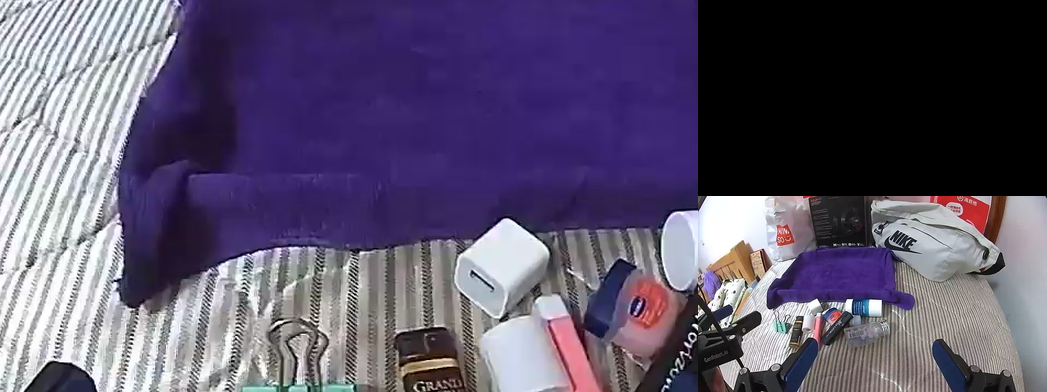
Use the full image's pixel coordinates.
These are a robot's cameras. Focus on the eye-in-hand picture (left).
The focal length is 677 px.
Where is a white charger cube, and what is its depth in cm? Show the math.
Pixel: (502, 267)
Opposite edges: (469, 301), (531, 235)
Size in the image = sqrt((531 - 469)^2 + (301 - 235)^2) = 91 px
Actual size ≈ 3.8 cm
Distance from the camera = focal length * actual size / size in the image = 677 * 3.8 / 91 = 28.3 cm
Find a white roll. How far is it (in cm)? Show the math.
Pixel: (526, 365)
Opposite edges: (489, 383), (556, 353)
Size in the image = sqrt((556 - 489)^2 + (383 - 353)^2) = 73 px
Actual size ≈ 2.6 cm
Distance from the camera = focal length * actual size / size in the image = 677 * 2.6 / 73 = 24.1 cm
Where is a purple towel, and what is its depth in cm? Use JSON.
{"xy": [461, 95], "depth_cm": 36.0}
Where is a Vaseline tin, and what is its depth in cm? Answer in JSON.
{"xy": [636, 299], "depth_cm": 25.7}
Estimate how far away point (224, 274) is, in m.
0.287
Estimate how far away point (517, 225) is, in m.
0.275
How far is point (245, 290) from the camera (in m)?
0.281
